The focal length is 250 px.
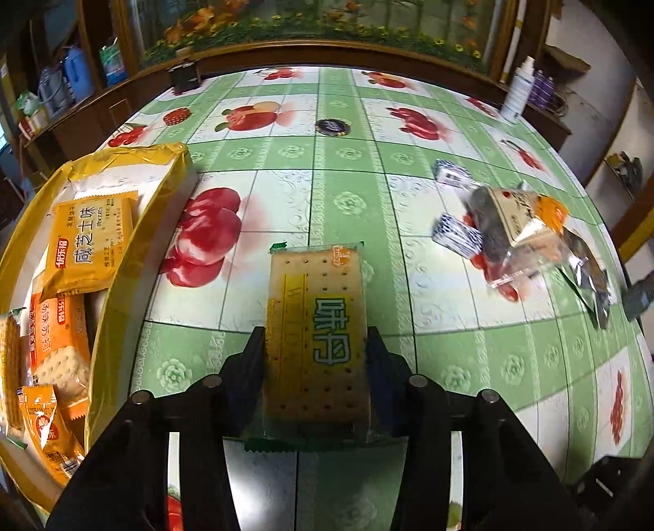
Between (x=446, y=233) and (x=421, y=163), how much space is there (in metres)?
0.10

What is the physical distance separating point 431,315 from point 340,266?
6.2cm

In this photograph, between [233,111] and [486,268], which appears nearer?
[486,268]

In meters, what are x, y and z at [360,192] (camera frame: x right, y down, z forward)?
(0.034, -0.057, 0.183)

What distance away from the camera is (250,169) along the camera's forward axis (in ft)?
0.65

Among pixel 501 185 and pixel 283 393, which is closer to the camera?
pixel 283 393

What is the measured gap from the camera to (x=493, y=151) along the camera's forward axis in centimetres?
24.9

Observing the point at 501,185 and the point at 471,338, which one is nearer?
the point at 471,338

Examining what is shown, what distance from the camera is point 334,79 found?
0.34 m

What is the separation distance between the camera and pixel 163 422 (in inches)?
2.41

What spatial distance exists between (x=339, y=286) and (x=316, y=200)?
0.268ft

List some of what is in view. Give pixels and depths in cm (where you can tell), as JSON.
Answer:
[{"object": "bottle cap", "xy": [332, 127], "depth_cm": 23.5}, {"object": "tan label", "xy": [511, 221], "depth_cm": 13.1}, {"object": "white spray bottle", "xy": [517, 90]}, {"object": "yellow tray", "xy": [126, 262], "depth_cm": 10.5}]

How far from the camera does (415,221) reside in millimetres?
170

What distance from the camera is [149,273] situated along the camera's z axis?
13.0cm

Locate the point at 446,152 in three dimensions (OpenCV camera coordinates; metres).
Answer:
(0.144, -0.126, 0.228)

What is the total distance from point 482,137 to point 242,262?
360 mm

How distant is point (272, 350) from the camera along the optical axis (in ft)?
0.35

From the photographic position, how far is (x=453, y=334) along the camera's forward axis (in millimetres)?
127
